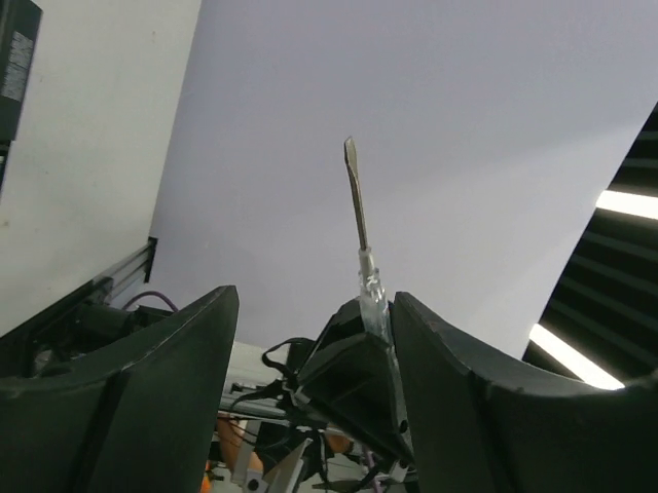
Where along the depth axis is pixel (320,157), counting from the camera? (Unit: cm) roughly 77.7 centimetres
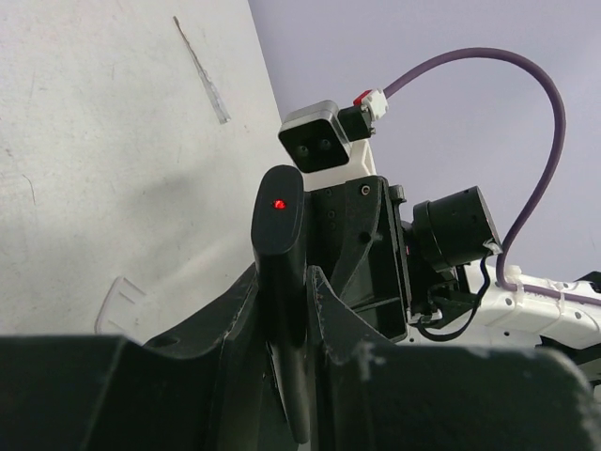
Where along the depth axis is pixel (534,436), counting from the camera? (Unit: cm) roughly 2.9 centimetres
